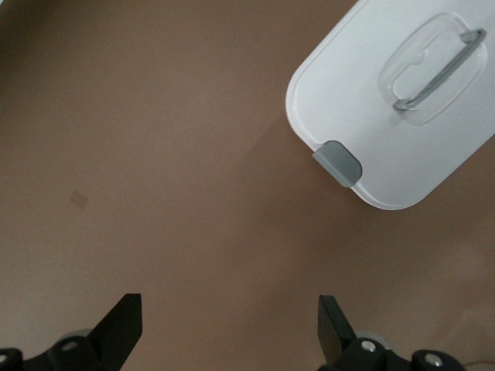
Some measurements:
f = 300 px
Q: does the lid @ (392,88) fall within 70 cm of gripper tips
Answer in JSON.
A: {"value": true}
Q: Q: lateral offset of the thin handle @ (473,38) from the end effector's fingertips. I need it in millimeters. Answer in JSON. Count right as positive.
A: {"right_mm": 264}
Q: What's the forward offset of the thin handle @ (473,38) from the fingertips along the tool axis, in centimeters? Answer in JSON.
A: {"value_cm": 19.4}
